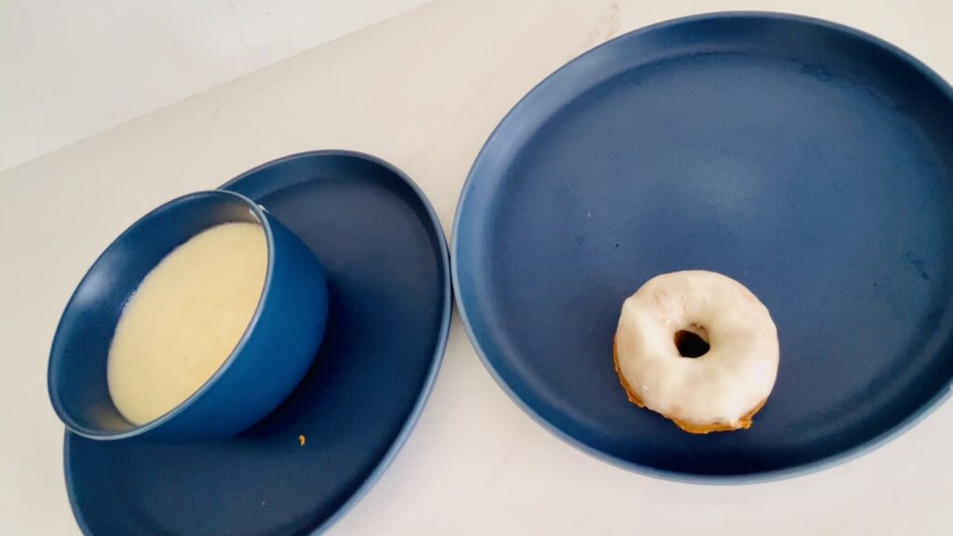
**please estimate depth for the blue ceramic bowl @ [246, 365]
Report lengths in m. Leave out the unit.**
0.389

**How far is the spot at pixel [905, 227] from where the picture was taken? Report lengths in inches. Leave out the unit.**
16.0

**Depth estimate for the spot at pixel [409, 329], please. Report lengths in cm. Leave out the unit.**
44.7

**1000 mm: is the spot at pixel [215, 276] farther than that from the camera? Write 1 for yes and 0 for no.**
0

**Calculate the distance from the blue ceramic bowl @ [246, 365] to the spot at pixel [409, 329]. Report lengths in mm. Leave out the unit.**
89

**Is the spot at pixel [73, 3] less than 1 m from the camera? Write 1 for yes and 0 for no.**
1

